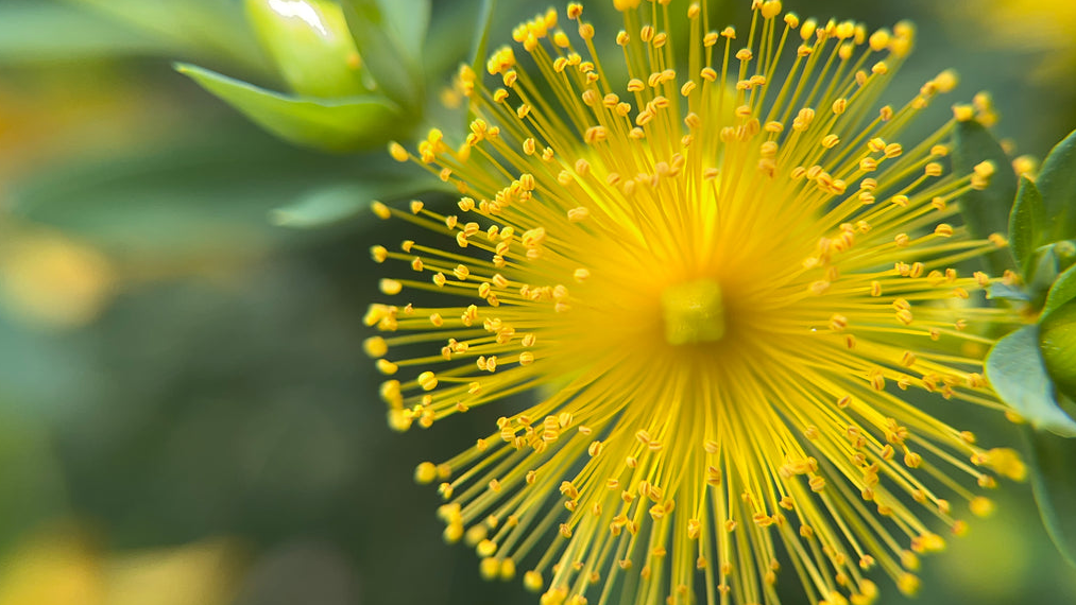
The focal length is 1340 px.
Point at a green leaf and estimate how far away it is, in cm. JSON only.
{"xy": [177, 190], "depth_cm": 6.4}
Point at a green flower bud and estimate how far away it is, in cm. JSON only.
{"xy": [306, 39], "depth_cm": 5.2}
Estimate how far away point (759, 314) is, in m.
0.054
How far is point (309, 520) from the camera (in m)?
0.084
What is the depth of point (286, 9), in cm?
5.2
